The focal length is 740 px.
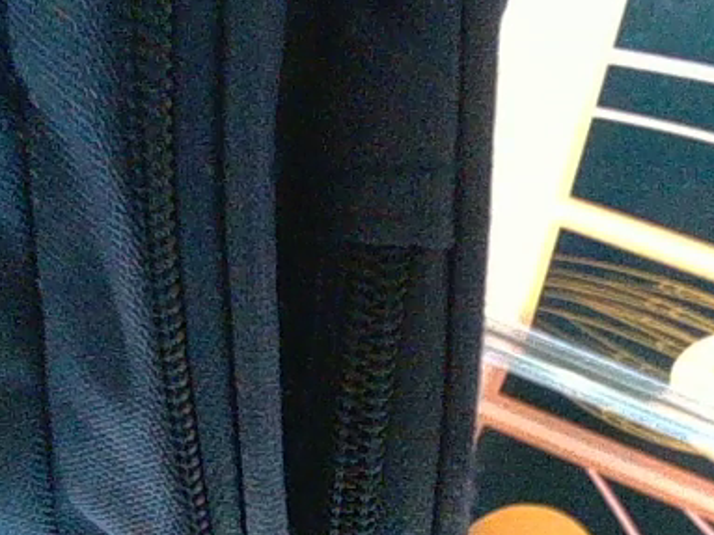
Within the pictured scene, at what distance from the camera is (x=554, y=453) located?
84.7 centimetres

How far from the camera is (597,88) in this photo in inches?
22.48

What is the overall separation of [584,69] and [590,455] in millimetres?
473

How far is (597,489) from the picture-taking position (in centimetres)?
82.3

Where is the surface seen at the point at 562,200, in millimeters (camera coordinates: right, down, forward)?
(190, -61, 688)

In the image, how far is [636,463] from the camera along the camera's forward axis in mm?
838

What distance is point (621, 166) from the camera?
2.040 ft

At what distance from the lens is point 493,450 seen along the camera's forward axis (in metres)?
0.85

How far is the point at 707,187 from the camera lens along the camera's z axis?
1.952 feet

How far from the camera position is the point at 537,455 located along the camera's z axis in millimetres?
846

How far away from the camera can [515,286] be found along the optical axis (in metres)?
0.83

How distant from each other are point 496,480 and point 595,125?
1.404 ft

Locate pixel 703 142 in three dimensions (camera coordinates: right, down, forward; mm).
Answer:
(262, -93, 563)

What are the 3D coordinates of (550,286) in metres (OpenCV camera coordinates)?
(0.210, 0.021, 0.800)
